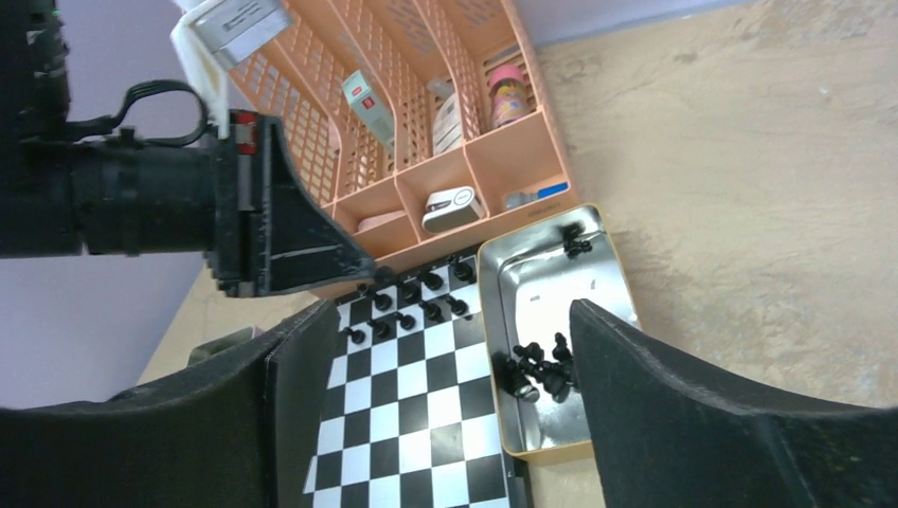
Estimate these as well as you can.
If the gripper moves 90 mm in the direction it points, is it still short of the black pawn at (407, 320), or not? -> yes
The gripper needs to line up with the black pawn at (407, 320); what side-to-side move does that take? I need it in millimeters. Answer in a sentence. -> With respect to the gripper tips, the lateral displacement of the black pawn at (407, 320) is 49 mm to the left.
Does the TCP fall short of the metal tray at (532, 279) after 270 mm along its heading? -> no
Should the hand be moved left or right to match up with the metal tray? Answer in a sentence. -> Horizontally, the metal tray is offset from the gripper to the right.
